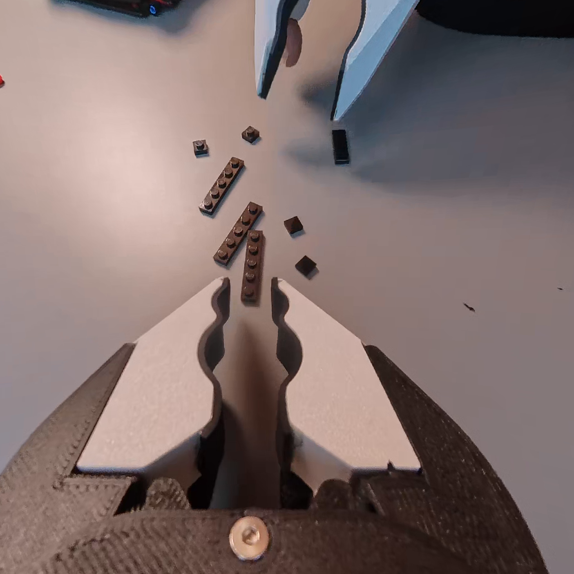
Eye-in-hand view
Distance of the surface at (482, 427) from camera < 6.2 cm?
No.

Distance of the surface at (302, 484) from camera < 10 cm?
No.

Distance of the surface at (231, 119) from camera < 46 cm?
Yes.

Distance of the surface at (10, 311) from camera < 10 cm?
No.

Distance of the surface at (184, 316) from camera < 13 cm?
Yes.

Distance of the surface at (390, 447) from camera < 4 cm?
No.

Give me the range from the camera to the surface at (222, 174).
~19.4 cm.

